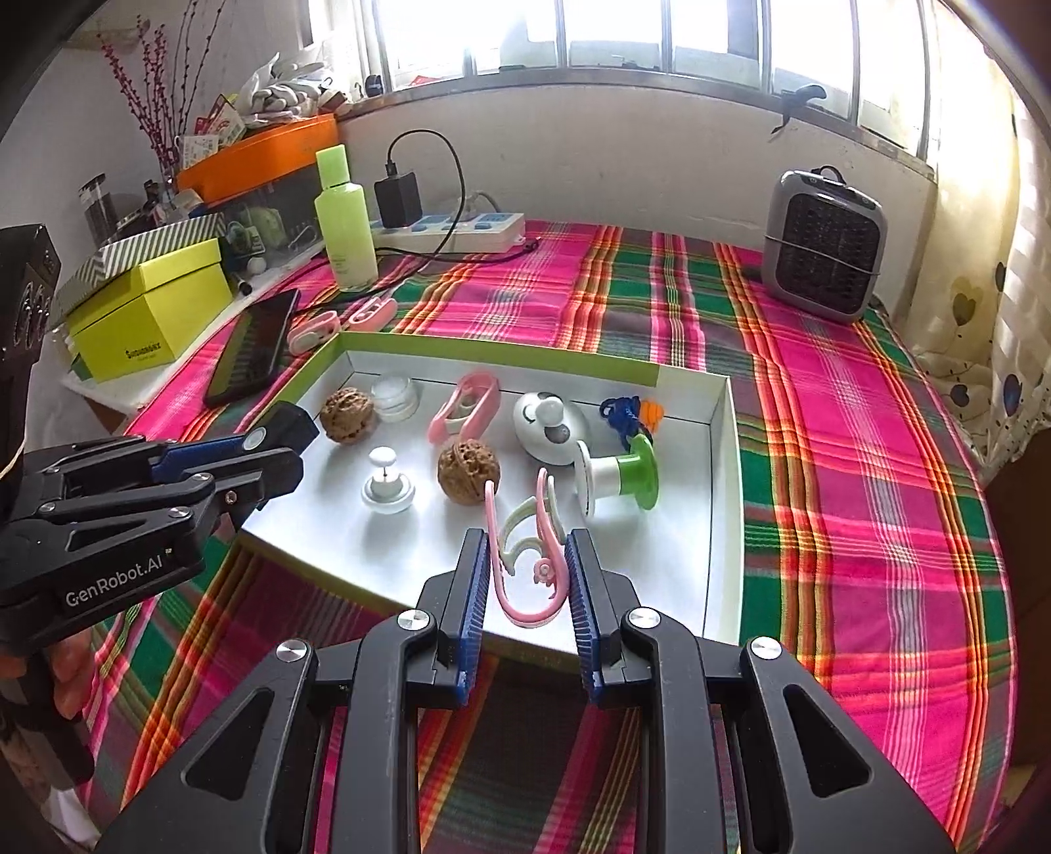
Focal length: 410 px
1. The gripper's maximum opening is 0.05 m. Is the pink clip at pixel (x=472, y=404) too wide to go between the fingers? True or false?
False
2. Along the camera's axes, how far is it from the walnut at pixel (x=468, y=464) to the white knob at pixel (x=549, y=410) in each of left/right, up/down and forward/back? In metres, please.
right 0.036; up 0.024; forward 0.015
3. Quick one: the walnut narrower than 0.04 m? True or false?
True
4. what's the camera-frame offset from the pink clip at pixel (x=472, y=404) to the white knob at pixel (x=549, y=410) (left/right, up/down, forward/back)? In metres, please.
right 0.040; down 0.006; back 0.033
